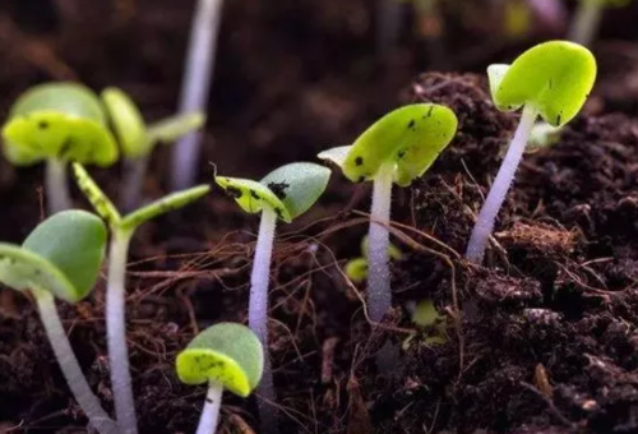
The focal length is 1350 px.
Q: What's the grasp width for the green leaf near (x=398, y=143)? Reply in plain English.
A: I'd say 0.7 centimeters.
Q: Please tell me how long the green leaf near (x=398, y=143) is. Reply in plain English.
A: Roughly 1.2 centimeters at its longest.
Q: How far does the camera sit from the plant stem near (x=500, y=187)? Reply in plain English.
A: Close to 13.4 centimeters.
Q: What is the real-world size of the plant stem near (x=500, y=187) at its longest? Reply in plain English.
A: 1.6 centimeters or so.
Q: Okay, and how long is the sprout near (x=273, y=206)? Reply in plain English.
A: Approximately 2.5 centimeters.
